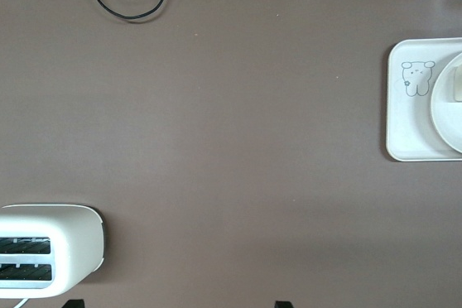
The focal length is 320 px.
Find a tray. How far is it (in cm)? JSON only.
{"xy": [416, 60], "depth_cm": 58.9}
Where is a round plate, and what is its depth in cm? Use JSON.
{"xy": [446, 110], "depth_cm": 59.6}
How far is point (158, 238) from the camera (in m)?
0.64
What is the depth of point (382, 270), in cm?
62.6
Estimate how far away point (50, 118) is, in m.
0.62
